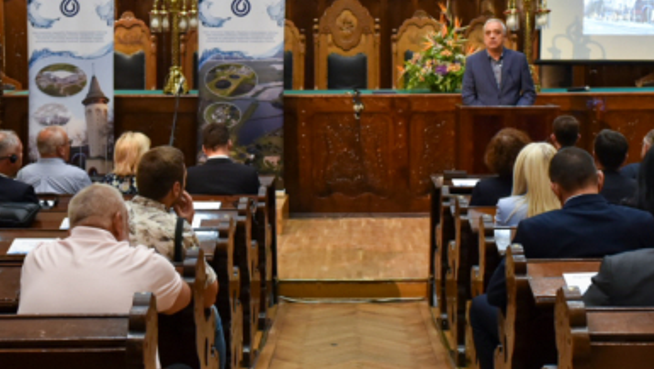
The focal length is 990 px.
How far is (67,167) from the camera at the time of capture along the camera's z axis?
17.9ft

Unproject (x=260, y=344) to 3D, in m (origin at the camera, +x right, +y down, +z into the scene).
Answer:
(-0.33, 0.78, 4.99)

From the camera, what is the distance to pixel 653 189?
14.7 feet

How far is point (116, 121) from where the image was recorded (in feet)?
27.4

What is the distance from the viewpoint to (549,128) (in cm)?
713

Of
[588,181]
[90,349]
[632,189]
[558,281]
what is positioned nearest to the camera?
[90,349]

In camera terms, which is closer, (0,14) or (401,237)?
(401,237)

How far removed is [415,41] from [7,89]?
15.8 feet

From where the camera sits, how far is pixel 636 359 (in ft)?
7.93

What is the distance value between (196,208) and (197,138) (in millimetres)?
3498

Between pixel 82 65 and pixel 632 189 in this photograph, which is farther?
pixel 82 65

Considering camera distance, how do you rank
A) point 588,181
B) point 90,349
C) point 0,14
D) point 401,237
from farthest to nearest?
1. point 0,14
2. point 401,237
3. point 588,181
4. point 90,349

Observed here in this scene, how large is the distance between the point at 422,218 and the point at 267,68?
174 centimetres

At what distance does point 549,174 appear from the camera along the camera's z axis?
3.77 meters

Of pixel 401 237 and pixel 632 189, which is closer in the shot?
pixel 632 189

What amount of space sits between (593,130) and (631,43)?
2040 millimetres

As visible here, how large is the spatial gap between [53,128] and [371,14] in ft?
24.3

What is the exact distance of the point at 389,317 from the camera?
5534 millimetres

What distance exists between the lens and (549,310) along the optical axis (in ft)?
9.98

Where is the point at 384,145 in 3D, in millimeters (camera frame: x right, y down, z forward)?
(475, -325, 8076)

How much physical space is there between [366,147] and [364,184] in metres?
0.31

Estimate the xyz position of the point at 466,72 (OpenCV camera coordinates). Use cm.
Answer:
(101, -81, 707)

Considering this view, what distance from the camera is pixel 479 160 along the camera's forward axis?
23.2 feet
